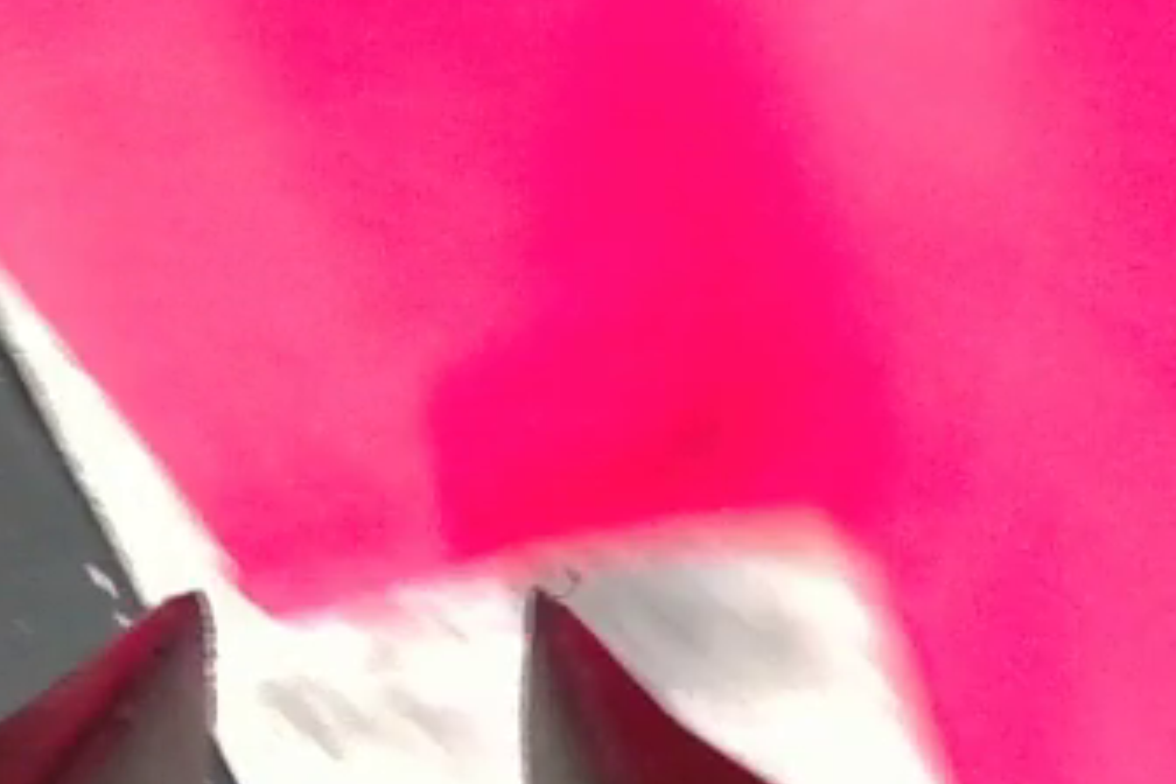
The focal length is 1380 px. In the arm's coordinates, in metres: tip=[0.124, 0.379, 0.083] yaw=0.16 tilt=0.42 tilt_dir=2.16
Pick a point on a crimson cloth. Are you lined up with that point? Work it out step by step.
Crimson cloth: at (551, 82)
Spot straight below the gripper: (455, 390)
Error right in the picture ~ 0.012 m
Error up in the picture ~ 0.046 m
Picture right, in the arm's axes = (cos(yaw), sin(yaw)) = (cos(0.16), sin(0.16)) = (0.987, 0.159)
Picture up, in the arm's axes = (-sin(yaw), cos(yaw)) = (-0.159, 0.987)
Move = error right * picture right + error up * picture up = 0.012 * (0.987, 0.159) + 0.046 * (-0.159, 0.987) = (0.005, 0.047) m
Target = tip + move = (0.124, 0.379) + (0.005, 0.047) = (0.129, 0.426) m
Distance to move = sqrt(0.005**2 + 0.047**2) = 0.047 m
Lined up (within 0.02 m)? 0.047 >= 0.02, so no
